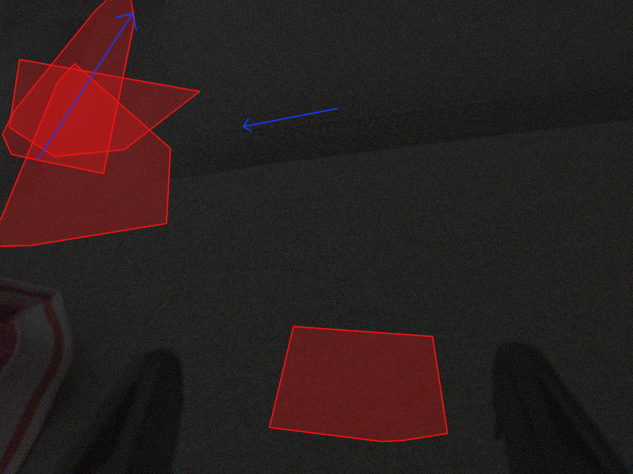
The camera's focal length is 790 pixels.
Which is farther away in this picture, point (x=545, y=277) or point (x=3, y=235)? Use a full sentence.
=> As for point (x=545, y=277) and point (x=3, y=235), the farther away is point (x=3, y=235).
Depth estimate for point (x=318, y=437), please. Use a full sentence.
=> From where the picture was taken, point (x=318, y=437) is about 25.6 centimetres away.
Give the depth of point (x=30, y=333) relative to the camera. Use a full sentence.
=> From where the picture was taken, point (x=30, y=333) is about 27.1 centimetres away.
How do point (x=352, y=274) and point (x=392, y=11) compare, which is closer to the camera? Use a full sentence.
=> Of point (x=352, y=274) and point (x=392, y=11), nearest the camera position is point (x=352, y=274).
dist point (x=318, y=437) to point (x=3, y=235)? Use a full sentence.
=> Point (x=318, y=437) and point (x=3, y=235) are 24.5 centimetres apart.
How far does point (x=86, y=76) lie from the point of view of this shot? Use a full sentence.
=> In this image, the depth of point (x=86, y=76) is roughly 189.2 centimetres.
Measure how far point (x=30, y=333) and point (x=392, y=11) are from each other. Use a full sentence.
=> Point (x=392, y=11) lies at a distance from point (x=30, y=333) of about 57.0 centimetres.
